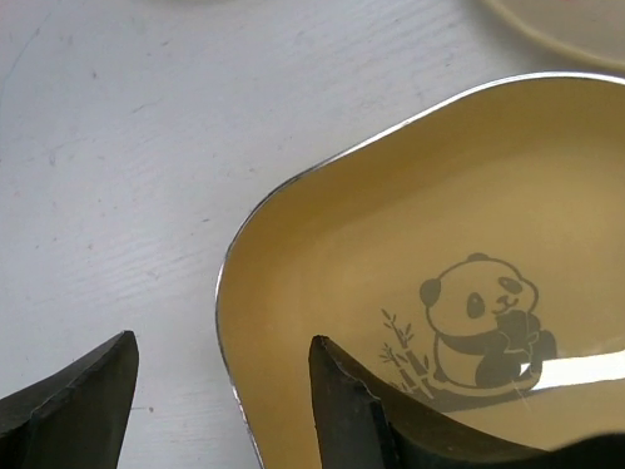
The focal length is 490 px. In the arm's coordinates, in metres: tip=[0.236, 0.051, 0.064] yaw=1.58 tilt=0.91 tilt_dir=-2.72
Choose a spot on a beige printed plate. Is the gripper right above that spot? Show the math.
Beige printed plate: pixel (461, 250)
Going straight down, the gripper lands at: (273, 327)
Gap right in the image ≈ 0.063 m
Gap up in the image ≈ 0.028 m
Image right, in the arm's axes = (cos(yaw), sin(yaw)) = (cos(1.58), sin(1.58)) = (-0.009, 1.000)
Image up, in the arm's axes = (-sin(yaw), cos(yaw)) = (-1.000, -0.009)
Move = gap right × image right + gap up × image up = 0.063 × (-0.009, 1.000) + 0.028 × (-1.000, -0.009) = (-0.029, 0.063) m
New position = tip + move = (0.236, 0.051) + (-0.029, 0.063) = (0.207, 0.114) m
Distance to move = √((-0.029)² + 0.063²) = 0.069 m
Lined up (within 0.02 m)? 0.069 ≥ 0.02, so no
